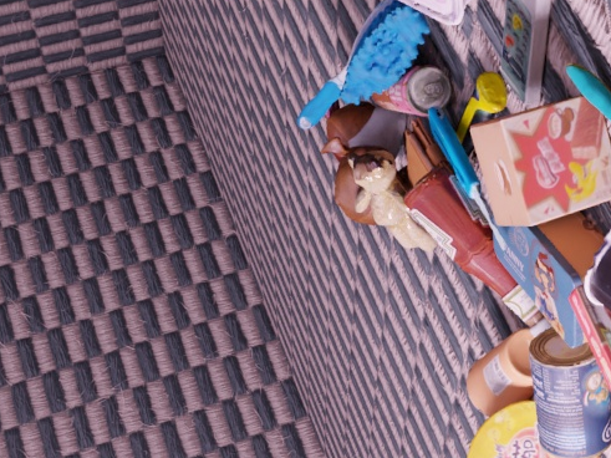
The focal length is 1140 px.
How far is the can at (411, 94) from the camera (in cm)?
134.2
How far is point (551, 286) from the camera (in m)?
1.042
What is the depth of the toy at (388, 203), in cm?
137.1
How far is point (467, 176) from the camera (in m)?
1.150
